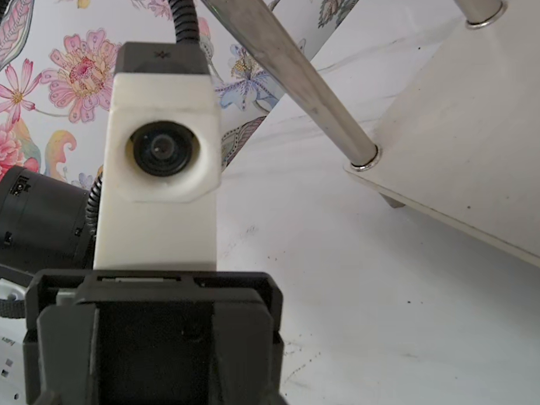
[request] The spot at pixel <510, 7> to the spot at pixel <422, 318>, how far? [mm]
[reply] 267 mm
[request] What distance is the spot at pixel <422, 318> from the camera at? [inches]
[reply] 14.8 in
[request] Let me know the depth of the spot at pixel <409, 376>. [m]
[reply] 0.356 m
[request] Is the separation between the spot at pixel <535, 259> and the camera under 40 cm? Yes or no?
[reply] yes
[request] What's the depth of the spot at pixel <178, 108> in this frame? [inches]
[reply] 4.1 in
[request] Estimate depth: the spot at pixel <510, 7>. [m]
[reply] 0.413 m
